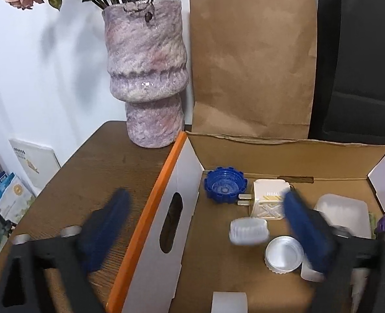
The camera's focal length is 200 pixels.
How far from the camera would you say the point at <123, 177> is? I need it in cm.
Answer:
29.3 cm
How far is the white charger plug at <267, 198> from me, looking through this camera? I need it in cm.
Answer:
19.7 cm
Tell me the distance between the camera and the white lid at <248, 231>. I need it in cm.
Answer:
19.2 cm
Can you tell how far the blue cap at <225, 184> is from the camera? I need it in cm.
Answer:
24.2 cm
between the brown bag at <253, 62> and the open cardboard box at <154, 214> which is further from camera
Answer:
the brown bag
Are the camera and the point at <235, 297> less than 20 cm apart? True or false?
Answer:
true
